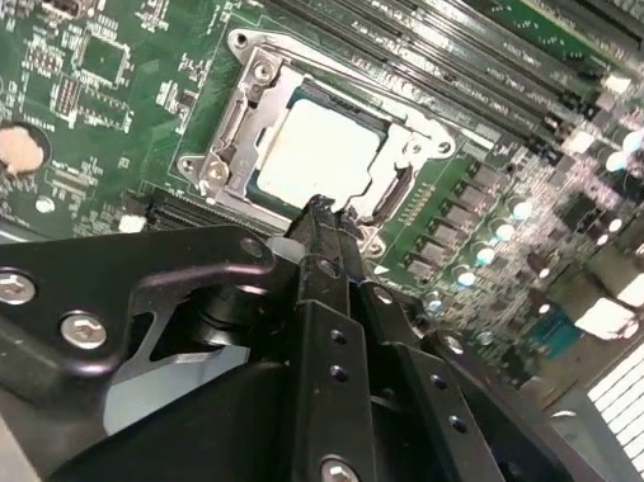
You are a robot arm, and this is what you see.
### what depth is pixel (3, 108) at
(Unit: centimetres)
19.8 centimetres.

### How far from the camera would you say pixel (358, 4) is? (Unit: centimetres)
18.7 centimetres.

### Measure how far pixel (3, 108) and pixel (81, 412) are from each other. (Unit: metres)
0.182 metres.

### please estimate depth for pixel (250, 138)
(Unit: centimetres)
20.4 centimetres.

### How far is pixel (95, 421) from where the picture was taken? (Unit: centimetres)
6.7 centimetres.

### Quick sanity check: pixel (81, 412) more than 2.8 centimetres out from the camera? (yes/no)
Yes.

